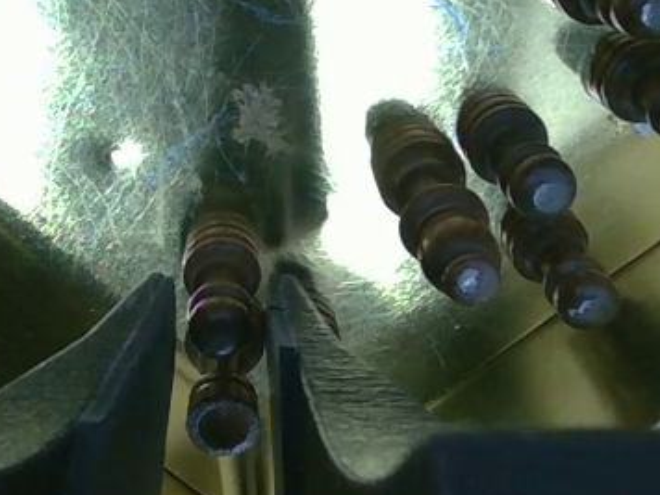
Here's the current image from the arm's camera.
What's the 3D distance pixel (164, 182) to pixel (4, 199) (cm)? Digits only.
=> 3.2
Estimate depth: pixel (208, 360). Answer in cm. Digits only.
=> 14.7
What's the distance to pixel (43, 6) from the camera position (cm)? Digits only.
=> 13.4
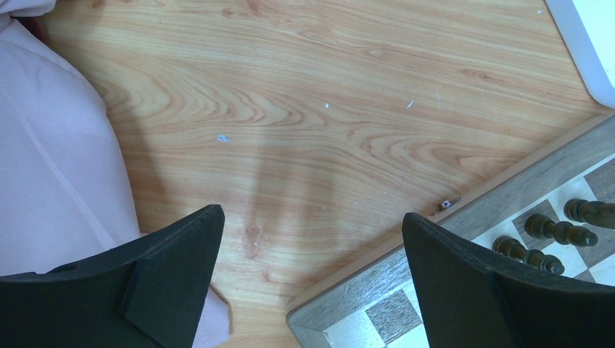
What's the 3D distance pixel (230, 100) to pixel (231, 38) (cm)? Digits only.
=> 4.7
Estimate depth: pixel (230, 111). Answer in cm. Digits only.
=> 23.7
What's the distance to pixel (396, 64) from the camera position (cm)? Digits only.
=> 24.0
